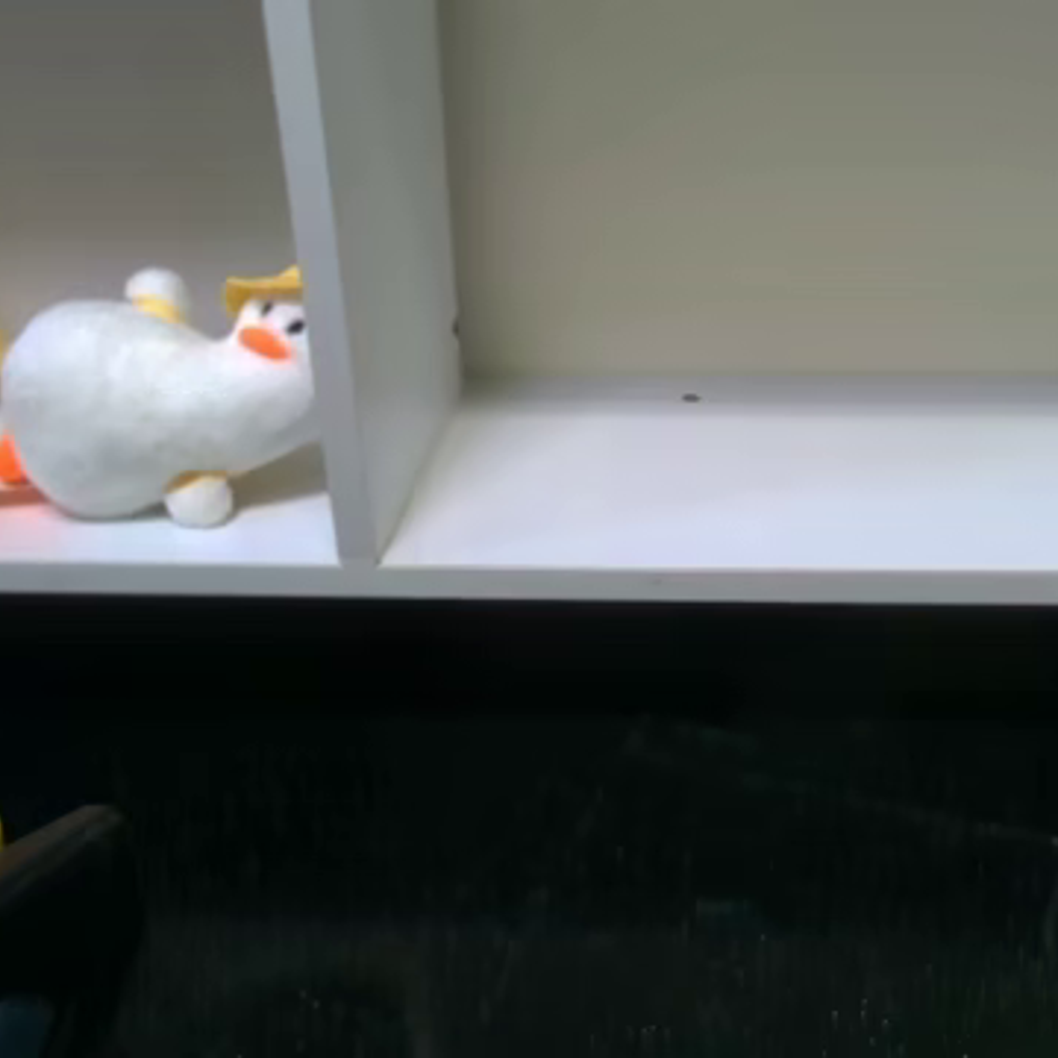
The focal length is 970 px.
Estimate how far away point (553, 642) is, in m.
0.415
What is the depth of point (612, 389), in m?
0.458
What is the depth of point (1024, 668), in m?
0.390
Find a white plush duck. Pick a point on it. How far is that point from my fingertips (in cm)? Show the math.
Where the fingertips would meet: pixel (600, 834), depth: about 9.9 cm
White plush duck: pixel (148, 409), depth: about 32.8 cm
Ahead = object depth - fingertip depth = 32.8 - 9.9 = 22.9 cm
Right of the fingertips: about -15.4 cm
Down from the fingertips: about -7.4 cm
Straight-line distance = sqrt(ahead^2 + right^2 + down^2) = sqrt(22.9^2 + (-15.4)^2 + (-7.4)^2) = 28.6 cm
